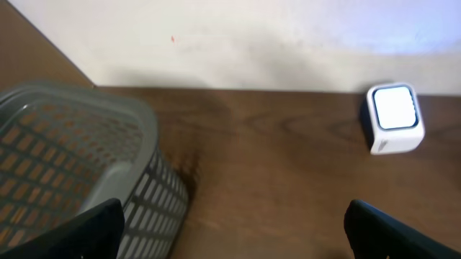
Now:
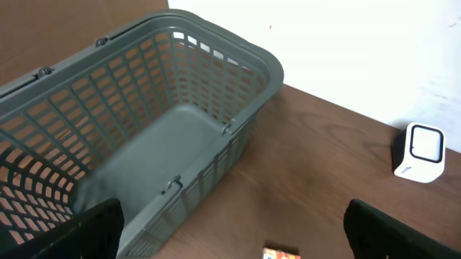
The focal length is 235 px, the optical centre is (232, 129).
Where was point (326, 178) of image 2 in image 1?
[296, 189]
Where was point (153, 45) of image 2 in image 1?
[23, 131]
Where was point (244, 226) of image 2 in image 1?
out of view
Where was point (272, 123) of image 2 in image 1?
[220, 143]
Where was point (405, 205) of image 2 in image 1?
[395, 187]
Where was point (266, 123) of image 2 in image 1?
[213, 146]
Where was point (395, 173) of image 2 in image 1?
[373, 153]
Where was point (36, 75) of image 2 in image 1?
out of view
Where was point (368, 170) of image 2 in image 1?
[341, 159]
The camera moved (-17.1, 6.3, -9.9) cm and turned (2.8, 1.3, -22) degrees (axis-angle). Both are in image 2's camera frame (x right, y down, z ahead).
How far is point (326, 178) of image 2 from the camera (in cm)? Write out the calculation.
In image 1: (296, 189)
Lens distortion: small
Without the rotation = (296, 189) rotated by (-2.8, -1.3, 22) degrees = (262, 220)
Parallax in x = 262 - 326 = -64 px
Pixels from centre = 262 - 232 = 30 px
Depth = (focal length · move right - pixels from centre · move ahead) / parallax = (235 · (-17.1) - 30 · (-9.9)) / (-64) = (-4018.5 - (-297)) / (-64) = -3721.5 / (-64) = 58.1 cm
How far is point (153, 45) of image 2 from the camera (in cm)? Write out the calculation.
In image 1: (23, 131)
Lens distortion: small
Without the rotation = (23, 131) rotated by (-2.8, -1.3, 22) degrees = (27, 62)
Parallax in x = 27 - 153 = -126 px
Pixels from centre = 27 - 232 = -205 px
Depth = (focal length · move right - pixels from centre · move ahead) / parallax = (235 · (-17.1) - (-205) · (-9.9)) / (-126) = (-4018.5 - 2029.5) / (-126) = -6048 / (-126) = 48.0 cm
